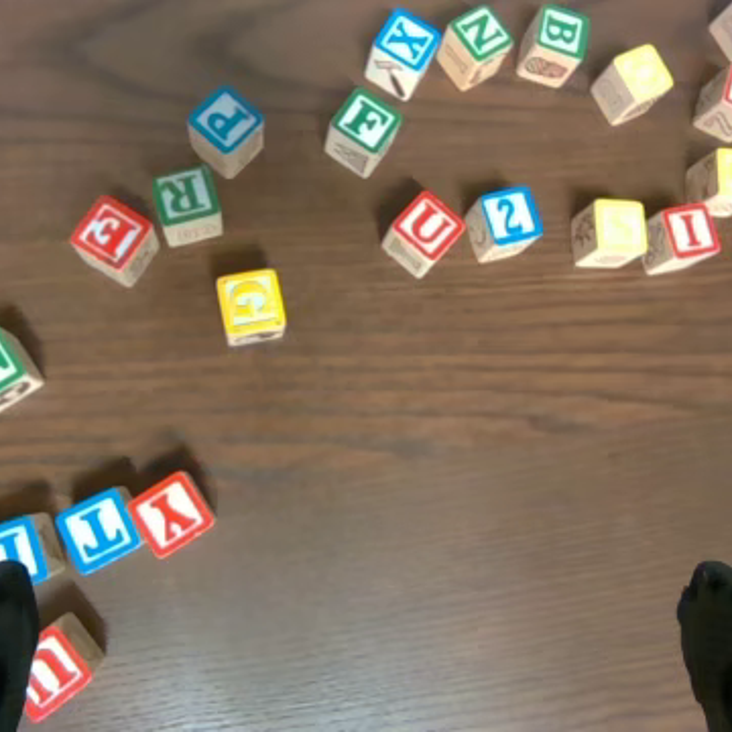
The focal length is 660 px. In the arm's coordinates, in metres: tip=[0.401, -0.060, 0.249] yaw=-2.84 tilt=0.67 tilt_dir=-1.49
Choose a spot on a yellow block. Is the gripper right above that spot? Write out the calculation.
Yellow block: at (611, 230)
Spot straight below the gripper: (267, 525)
Error right in the picture ~ 0.183 m
Error up in the picture ~ 0.162 m
Picture right, in the arm's axes = (cos(yaw), sin(yaw)) = (cos(-2.84), sin(-2.84)) = (-0.955, -0.297)
Picture up, in the arm's axes = (-sin(yaw), cos(yaw)) = (0.297, -0.955)
Move = error right * picture right + error up * picture up = 0.183 * (-0.955, -0.297) + 0.162 * (0.297, -0.955) = (-0.127, -0.209) m
New position = tip + move = (0.401, -0.060) + (-0.127, -0.209) = (0.274, -0.269) m
Length of the move = sqrt((-0.127)**2 + (-0.209)**2) = 0.245 m
Lined up (within 0.02 m)? 0.245 >= 0.02, so no
